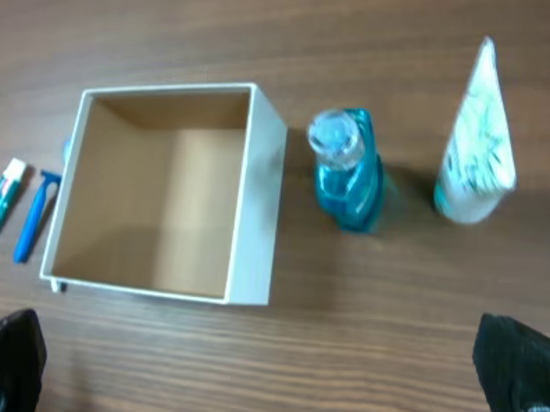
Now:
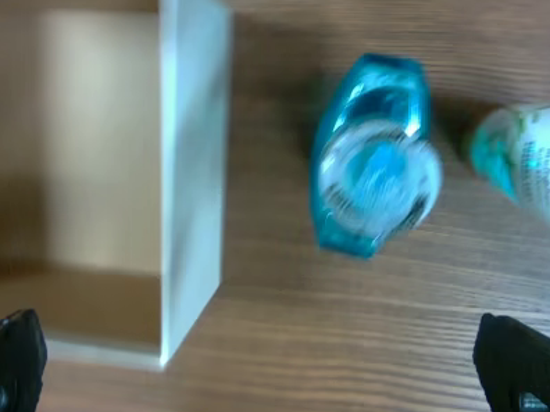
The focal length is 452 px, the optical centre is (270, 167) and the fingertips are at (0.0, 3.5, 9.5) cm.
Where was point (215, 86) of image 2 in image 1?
[275, 161]
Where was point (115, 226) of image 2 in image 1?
[201, 259]
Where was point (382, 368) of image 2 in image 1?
[390, 379]
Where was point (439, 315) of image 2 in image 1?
[431, 332]
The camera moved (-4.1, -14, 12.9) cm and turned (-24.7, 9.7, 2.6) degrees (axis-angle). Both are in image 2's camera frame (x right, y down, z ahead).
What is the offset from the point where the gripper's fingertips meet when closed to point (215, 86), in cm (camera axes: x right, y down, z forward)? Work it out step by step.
Same point in image 1: (275, 161)
Lens distortion: small
Corrected for the turn = (275, 161) rotated by (24.7, -9.7, -2.6) degrees = (188, -49)
Shift in y = -49 - 86 = -135 px
Pixels from centre = -49 - 167 = -216 px
Depth = (focal length * move down - pixels from centre * move ahead) / shift = (452 * (-14) - (-216) * 12.9) / (-135) = (-6328 - (-2786.4)) / (-135) = -3541.6 / (-135) = 26.2 cm
Right of the camera = (x - centre x) * depth / focal length = (215 - 270) * 26.2 / 452 = -3.2 cm
Down from the camera = (y - centre y) * depth / focal length = (86 - 167) * 26.2 / 452 = -4.7 cm
Offset = (right, down, depth) - fingertips = (-3.2, -4.7, 26.2) - (0.0, 3.5, 9.5) = (-3.2, -8.2, 16.7) cm
Between the fingers? no
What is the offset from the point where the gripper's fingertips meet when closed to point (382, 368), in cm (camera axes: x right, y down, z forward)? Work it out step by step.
Same point in image 1: (390, 379)
Lens distortion: small
Corrected for the turn = (390, 379) rotated by (24.7, -9.7, -2.6) degrees = (307, 164)
Shift in y = 164 - 368 = -204 px
Pixels from centre = 164 - 167 = -3 px
Depth = (focal length * move down - pixels from centre * move ahead) / shift = (452 * (-14) - (-3) * 12.9) / (-204) = (-6328 - (-38.7)) / (-204) = -6289.3 / (-204) = 30.8 cm
Right of the camera = (x - centre x) * depth / focal length = (382 - 270) * 30.8 / 452 = 7.6 cm
Down from the camera = (y - centre y) * depth / focal length = (368 - 167) * 30.8 / 452 = 13.7 cm
Offset = (right, down, depth) - fingertips = (7.6, 13.7, 30.8) - (0.0, 3.5, 9.5) = (7.6, 10.2, 21.3) cm
Between the fingers? no
